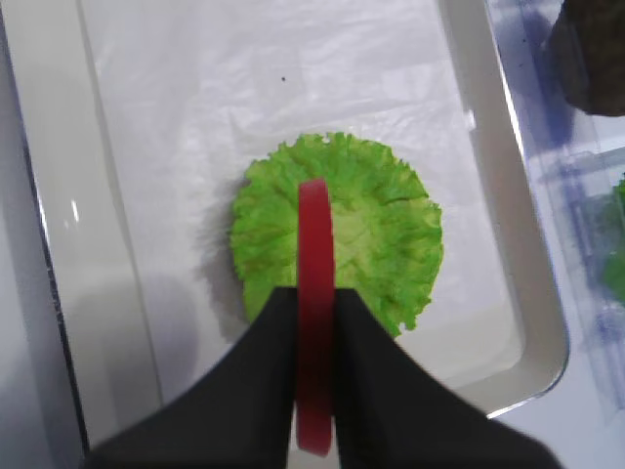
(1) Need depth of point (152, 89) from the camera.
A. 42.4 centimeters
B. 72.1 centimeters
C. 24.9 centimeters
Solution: C. 24.9 centimeters
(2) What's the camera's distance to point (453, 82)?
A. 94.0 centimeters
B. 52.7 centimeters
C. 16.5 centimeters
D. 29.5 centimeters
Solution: D. 29.5 centimeters
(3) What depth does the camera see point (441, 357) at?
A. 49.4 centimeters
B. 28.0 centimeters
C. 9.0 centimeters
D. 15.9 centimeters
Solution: B. 28.0 centimeters
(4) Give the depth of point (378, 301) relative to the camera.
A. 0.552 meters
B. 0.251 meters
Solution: B. 0.251 meters
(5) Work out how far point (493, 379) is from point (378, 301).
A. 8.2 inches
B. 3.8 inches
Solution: B. 3.8 inches
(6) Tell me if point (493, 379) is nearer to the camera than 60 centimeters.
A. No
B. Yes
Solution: B. Yes
